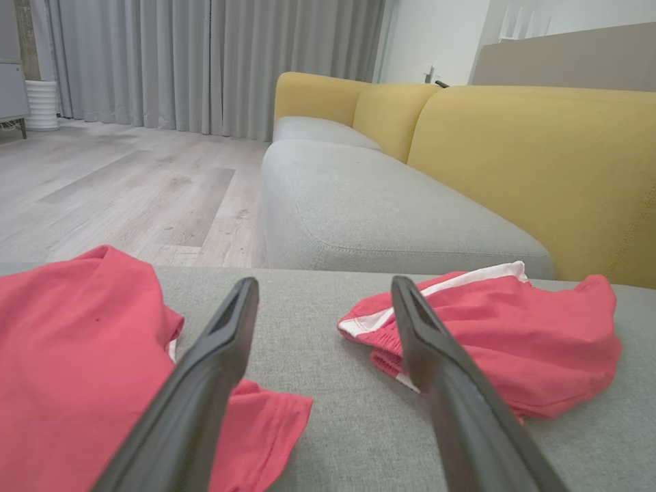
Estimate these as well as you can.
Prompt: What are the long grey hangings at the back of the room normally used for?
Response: Covering windows and blocking light

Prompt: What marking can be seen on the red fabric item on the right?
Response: It has a white stripe along it.

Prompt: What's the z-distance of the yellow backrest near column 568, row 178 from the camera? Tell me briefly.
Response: Approximately 740 millimetres.

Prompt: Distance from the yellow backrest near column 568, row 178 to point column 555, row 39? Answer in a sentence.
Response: It comes to 811 millimetres.

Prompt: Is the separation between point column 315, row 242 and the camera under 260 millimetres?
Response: No.

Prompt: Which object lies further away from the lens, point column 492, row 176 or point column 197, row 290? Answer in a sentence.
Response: Point column 492, row 176 is further.

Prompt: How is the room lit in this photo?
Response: The room is lit brightly and evenly, with only soft shadows.

